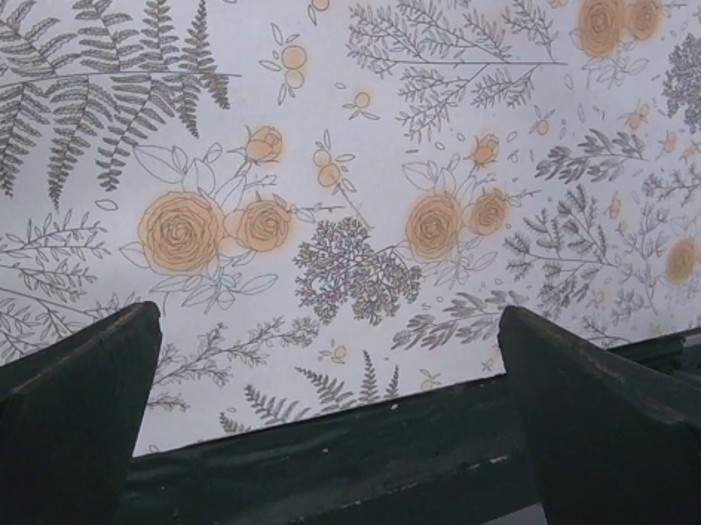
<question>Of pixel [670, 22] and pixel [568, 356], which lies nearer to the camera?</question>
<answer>pixel [568, 356]</answer>
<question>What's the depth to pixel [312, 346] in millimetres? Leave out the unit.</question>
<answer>323</answer>
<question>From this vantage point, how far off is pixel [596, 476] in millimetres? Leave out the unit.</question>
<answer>99</answer>
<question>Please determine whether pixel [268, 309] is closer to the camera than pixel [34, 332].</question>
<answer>nope</answer>
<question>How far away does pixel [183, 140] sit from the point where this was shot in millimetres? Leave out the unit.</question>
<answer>259</answer>
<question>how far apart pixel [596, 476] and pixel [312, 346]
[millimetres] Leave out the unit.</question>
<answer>233</answer>
